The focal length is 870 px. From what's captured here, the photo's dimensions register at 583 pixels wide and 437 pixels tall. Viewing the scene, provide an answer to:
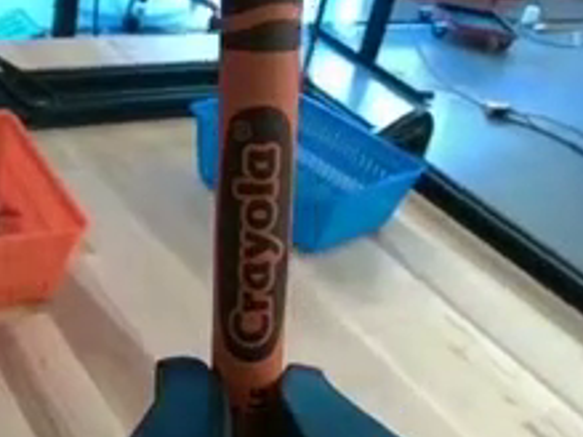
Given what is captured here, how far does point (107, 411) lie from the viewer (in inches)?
17.29

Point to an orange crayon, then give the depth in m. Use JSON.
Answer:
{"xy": [251, 174], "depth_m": 0.090}

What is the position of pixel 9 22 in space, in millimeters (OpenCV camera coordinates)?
(-986, -682, 2924)

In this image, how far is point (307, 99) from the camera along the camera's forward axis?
0.730 metres

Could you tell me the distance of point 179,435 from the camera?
8.0 cm

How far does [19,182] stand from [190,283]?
0.428 ft

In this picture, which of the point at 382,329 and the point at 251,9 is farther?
the point at 382,329

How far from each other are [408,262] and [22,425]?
1.073ft

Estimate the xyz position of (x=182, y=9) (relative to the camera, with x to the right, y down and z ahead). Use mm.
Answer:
(-476, -892, 3691)

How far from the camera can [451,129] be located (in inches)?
130.73

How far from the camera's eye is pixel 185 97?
77.7 cm

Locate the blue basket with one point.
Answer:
(339, 174)

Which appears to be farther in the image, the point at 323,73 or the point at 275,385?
the point at 323,73

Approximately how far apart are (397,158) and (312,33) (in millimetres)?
3159

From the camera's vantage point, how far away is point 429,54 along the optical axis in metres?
4.010

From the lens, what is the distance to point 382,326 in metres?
0.568

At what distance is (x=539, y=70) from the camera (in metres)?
4.134

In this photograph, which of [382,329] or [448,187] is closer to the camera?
[382,329]
